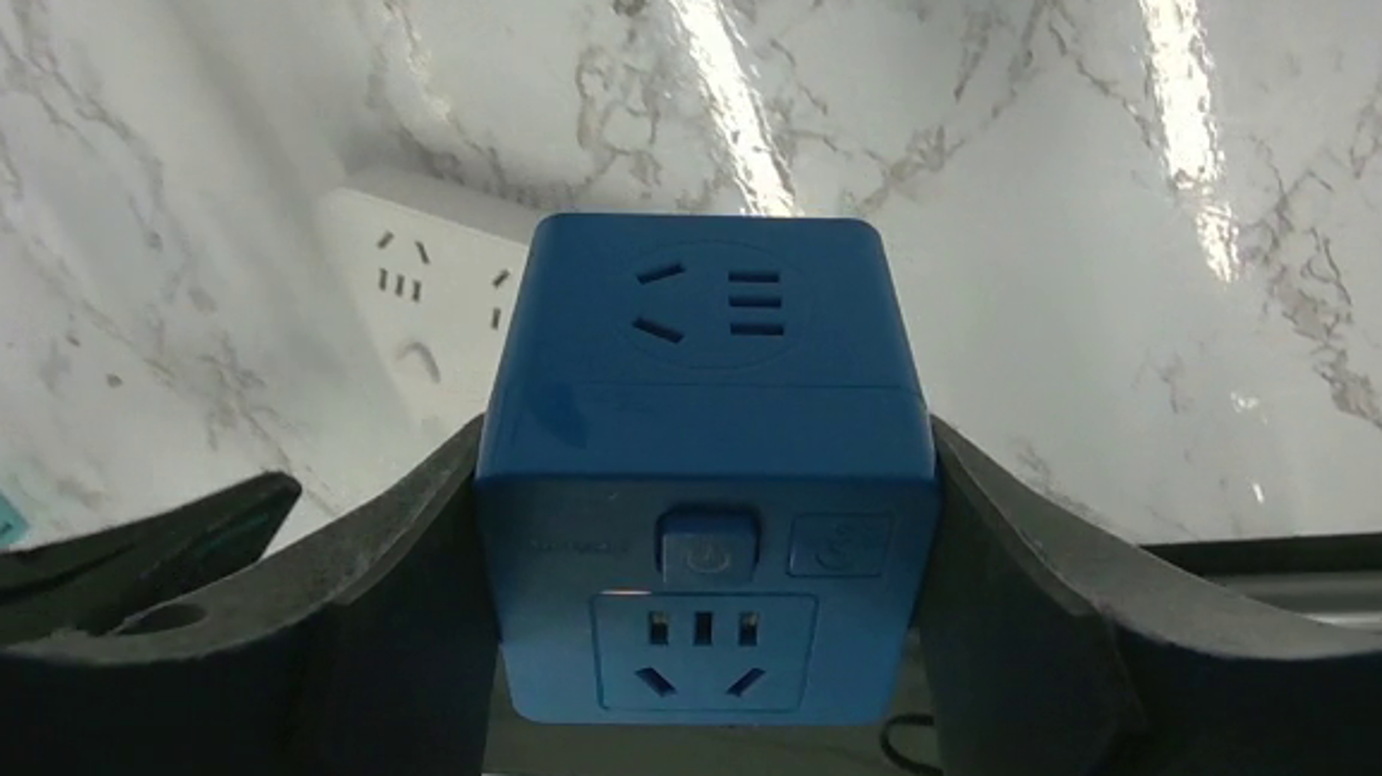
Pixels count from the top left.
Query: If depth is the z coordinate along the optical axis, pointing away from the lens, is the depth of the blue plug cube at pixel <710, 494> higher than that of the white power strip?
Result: no
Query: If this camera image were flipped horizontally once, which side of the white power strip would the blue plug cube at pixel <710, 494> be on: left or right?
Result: left
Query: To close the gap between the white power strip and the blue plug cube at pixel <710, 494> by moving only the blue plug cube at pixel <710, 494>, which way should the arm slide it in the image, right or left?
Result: left
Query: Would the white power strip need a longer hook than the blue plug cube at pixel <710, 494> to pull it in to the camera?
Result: yes
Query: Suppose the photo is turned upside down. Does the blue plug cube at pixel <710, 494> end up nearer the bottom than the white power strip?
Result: no
